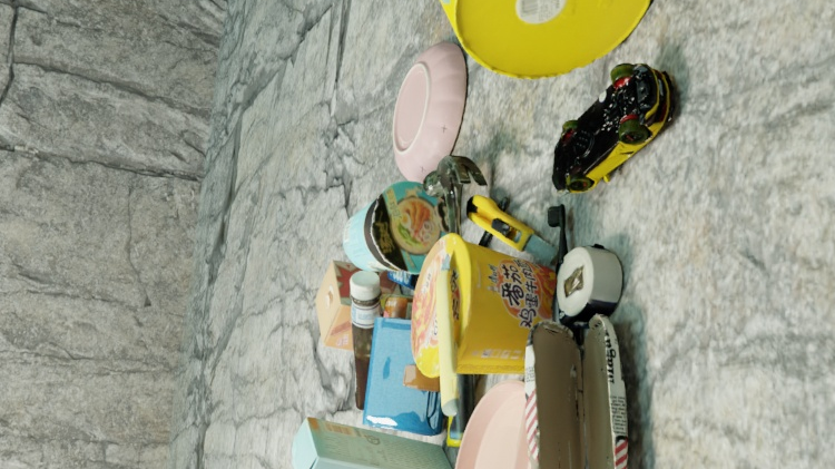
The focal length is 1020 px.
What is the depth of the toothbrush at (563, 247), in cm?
94.0
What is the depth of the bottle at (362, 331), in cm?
128.8
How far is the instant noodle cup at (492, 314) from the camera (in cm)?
98.6
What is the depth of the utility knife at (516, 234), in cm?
106.8
